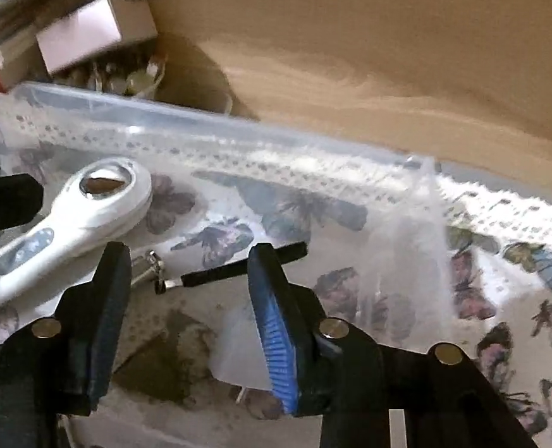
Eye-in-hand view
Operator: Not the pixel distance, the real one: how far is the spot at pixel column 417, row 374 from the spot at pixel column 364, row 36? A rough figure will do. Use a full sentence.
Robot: A straight line from the spot at pixel column 417, row 374 to the spot at pixel column 364, row 36 would be 27 centimetres long.
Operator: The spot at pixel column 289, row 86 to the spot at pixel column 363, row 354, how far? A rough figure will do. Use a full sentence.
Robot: The estimated distance from the spot at pixel column 363, row 354 to the spot at pixel column 289, row 86 is 28 centimetres.
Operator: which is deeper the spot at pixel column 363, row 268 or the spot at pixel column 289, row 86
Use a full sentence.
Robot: Of the spot at pixel column 363, row 268 and the spot at pixel column 289, row 86, the more distant from the viewpoint is the spot at pixel column 289, row 86.
